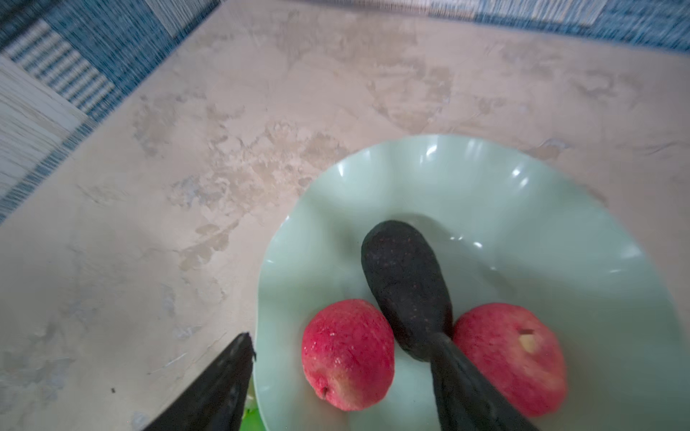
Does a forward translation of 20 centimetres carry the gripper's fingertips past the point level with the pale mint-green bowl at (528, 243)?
Yes
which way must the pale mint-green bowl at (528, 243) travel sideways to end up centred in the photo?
Left
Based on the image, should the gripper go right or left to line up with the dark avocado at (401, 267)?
Right
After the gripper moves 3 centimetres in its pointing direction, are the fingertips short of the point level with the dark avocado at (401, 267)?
Yes
